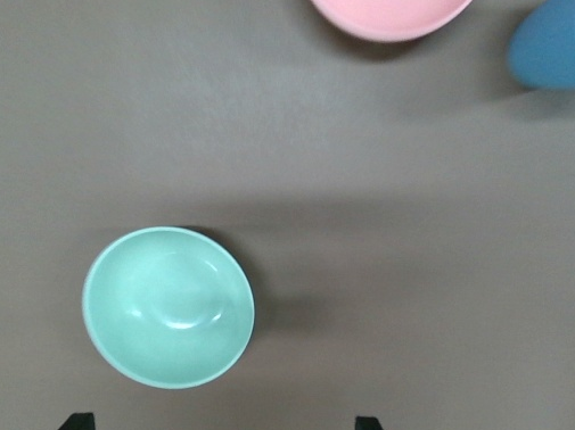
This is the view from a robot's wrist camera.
Is the strip of image to the left of the pink bowl at (x=385, y=16) narrower than the strip to its right?

No

Say the blue cup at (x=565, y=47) is blown leftward. Does it drift toward the middle or the edge of the image?

The middle

For a narrow frame that holds only half the photo, right or left, which half should go in so the blue cup is included?

Right

Is the green bowl at (x=167, y=297) closer to the left or right edge of the photo?

Left

